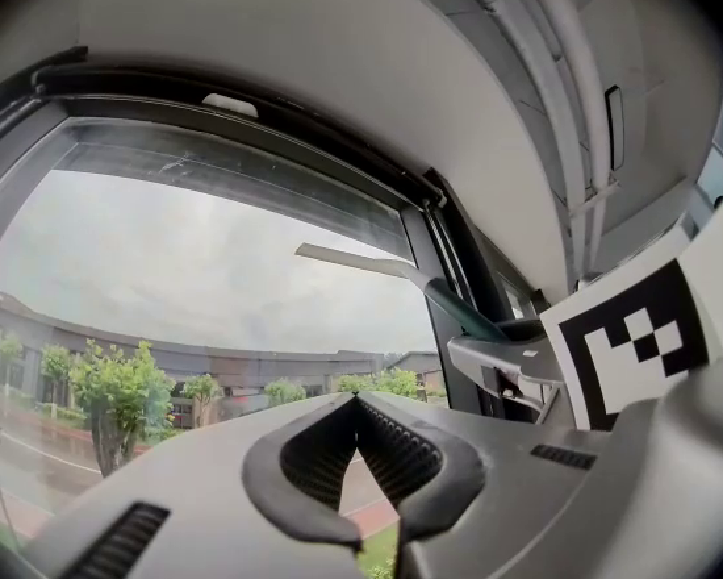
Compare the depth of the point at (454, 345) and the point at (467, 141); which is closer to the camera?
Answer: the point at (454, 345)
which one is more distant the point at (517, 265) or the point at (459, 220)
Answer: the point at (517, 265)
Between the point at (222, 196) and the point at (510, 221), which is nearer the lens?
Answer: the point at (222, 196)
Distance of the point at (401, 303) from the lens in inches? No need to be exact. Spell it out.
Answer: fourteen inches
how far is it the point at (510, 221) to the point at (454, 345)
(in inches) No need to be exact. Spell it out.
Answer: thirty-one inches
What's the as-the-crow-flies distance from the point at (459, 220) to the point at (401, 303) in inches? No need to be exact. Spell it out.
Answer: nine inches
